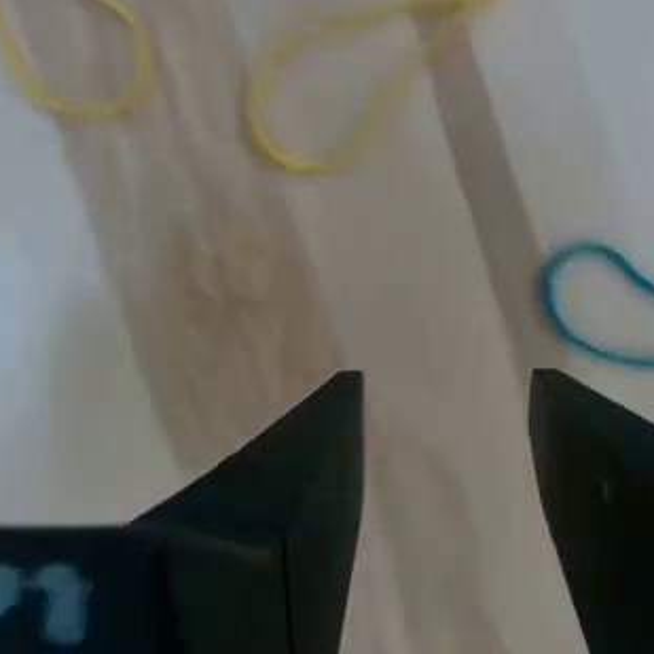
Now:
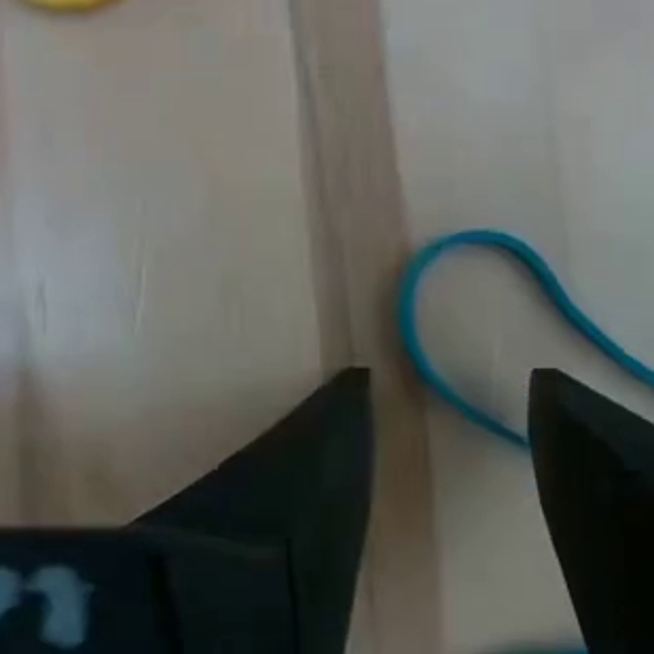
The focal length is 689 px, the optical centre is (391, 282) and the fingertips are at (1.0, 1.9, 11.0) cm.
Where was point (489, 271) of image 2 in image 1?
[592, 266]
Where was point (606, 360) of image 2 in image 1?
out of view
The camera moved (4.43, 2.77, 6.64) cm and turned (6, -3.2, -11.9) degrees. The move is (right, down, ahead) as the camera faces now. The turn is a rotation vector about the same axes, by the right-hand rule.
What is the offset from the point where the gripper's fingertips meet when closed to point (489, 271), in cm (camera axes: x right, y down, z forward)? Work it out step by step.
Same point in image 1: (592, 266)
Lens distortion: small
Without the rotation = (592, 266) rotated by (-6, 3.2, 11.9) degrees = (627, 385)
Parallax in x = 627 - 489 = 138 px
Pixels from centre = 627 - 391 = 236 px
Depth = (focal length * move right - pixels from centre * move ahead) / parallax = (689 * 4.43 - 236 * 6.64) / 138 = (3052.27 - 1567.04) / 138 = 1485.23 / 138 = 10.8 cm
Right of the camera = (x - centre x) * depth / focal length = (489 - 391) * 10.8 / 689 = 1.5 cm
Down from the camera = (y - centre y) * depth / focal length = (271 - 282) * 10.8 / 689 = -0.2 cm
Offset = (right, down, depth) - fingertips = (1.5, -0.2, 10.8) - (1.0, 1.9, 11.0) = (0.5, -2.1, -0.2) cm
Would closing now pinch that exact spot? no
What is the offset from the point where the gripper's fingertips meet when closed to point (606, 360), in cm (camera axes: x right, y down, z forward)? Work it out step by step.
Same point in image 1: out of view, so can't triangulate
Depth by eye ~ 11.4 cm
Right of the camera = (x - centre x) * depth / focal length = (606 - 391) * 11.4 / 689 = 3.6 cm
Down from the camera = (y - centre y) * depth / focal length = (360 - 282) * 11.4 / 689 = 1.3 cm
Offset = (right, down, depth) - fingertips = (3.6, 1.3, 11.4) - (1.0, 1.9, 11.0) = (2.6, -0.6, 0.4) cm
Would closing now pinch that exact spot? maybe
